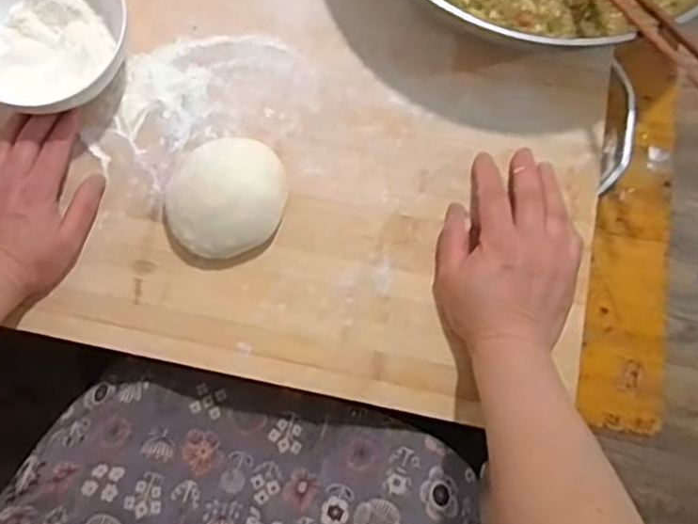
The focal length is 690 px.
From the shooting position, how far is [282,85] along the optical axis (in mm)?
532

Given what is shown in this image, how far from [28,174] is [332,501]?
0.32 metres

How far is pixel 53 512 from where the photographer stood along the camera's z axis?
18.68 inches

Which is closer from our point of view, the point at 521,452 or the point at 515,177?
the point at 521,452

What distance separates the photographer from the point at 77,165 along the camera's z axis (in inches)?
19.90

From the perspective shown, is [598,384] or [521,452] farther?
[598,384]

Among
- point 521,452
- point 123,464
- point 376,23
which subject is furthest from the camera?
point 376,23

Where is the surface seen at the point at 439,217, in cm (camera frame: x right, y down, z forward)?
(6.5, -3.5, 53.3)

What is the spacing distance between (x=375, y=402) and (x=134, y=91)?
0.30 metres

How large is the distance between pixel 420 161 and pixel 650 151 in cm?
18.6

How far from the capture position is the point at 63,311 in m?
0.50

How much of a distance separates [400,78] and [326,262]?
156mm

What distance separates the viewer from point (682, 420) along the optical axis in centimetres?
112.6

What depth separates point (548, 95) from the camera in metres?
0.56

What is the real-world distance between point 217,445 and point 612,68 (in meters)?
0.42

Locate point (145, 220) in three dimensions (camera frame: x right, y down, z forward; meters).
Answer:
(-0.157, -0.032, 0.511)

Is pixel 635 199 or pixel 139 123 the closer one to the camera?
pixel 139 123

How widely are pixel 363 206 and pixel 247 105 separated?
4.69 inches

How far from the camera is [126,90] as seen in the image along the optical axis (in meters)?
0.51

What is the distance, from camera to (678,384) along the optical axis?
113.0cm

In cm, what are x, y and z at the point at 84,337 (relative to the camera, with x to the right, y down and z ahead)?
(-19.5, 5.5, 49.2)

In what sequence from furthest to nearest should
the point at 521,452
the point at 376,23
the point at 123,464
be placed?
the point at 376,23 → the point at 123,464 → the point at 521,452

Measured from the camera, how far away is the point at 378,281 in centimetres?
52.3
